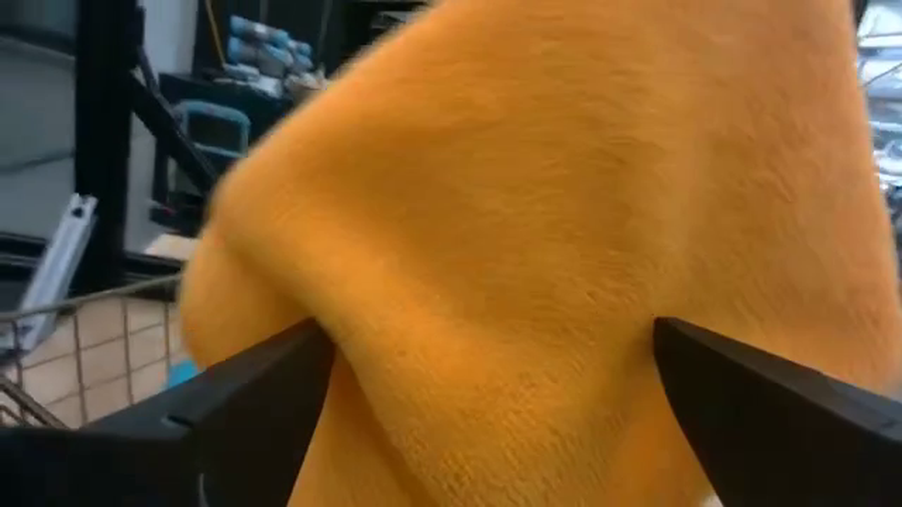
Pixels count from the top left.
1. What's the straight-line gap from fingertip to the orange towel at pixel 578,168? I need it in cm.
4.3
